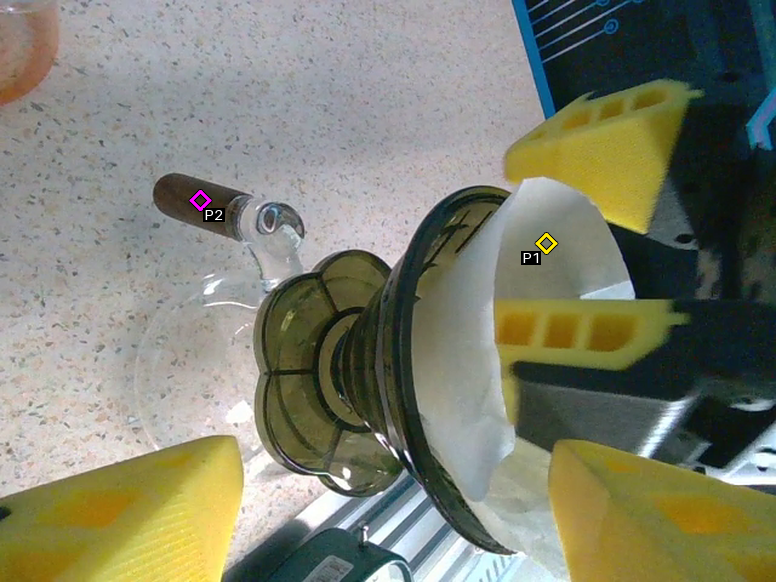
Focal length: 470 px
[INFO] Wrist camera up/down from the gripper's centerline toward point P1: Up
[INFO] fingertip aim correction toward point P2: Left 8.6 centimeters; up 1.4 centimeters
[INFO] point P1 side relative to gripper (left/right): Right
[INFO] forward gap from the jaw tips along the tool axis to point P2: 13.3 centimeters
